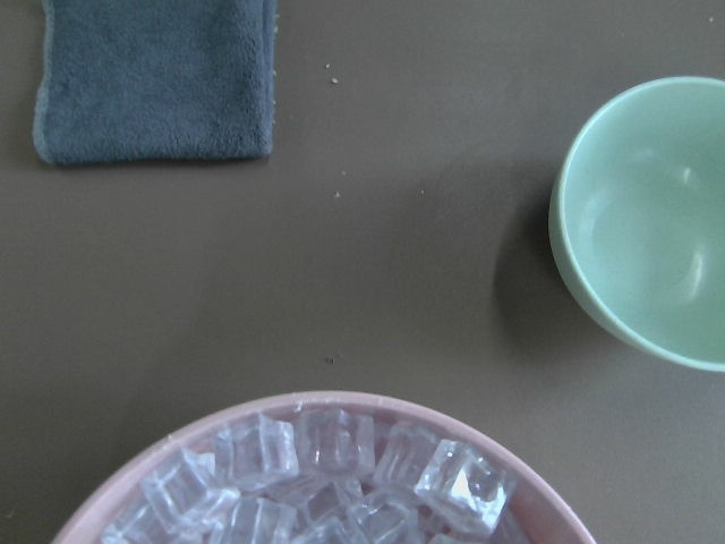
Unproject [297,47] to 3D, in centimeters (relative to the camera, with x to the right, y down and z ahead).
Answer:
(-3.8, -12.9, 30.2)

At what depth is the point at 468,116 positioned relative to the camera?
29.7cm

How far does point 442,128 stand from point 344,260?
0.09 m

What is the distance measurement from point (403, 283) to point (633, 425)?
13.8cm

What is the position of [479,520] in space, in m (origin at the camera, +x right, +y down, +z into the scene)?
(0.039, 0.085, 0.177)

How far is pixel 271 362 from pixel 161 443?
0.10 meters

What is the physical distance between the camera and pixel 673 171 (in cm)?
27.8

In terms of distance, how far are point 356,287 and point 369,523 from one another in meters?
0.12

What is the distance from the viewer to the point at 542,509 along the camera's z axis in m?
0.17

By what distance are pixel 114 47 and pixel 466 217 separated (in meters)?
0.21

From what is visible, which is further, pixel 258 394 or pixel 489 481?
pixel 258 394

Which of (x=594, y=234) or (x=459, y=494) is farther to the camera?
(x=594, y=234)

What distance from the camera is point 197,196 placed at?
0.934ft

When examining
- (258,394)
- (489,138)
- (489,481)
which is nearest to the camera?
(489,481)

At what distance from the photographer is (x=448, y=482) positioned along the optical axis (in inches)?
7.10

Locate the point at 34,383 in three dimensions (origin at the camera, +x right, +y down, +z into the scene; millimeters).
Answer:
(-167, 57, 265)

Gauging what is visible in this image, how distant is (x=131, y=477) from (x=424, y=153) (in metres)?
0.21

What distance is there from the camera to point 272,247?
0.28 meters

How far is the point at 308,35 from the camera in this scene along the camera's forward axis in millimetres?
304

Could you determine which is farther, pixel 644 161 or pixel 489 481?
pixel 644 161

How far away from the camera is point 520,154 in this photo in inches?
11.57

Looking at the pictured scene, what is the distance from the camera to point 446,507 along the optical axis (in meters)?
0.18

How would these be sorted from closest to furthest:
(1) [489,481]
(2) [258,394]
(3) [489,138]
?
(1) [489,481] → (2) [258,394] → (3) [489,138]
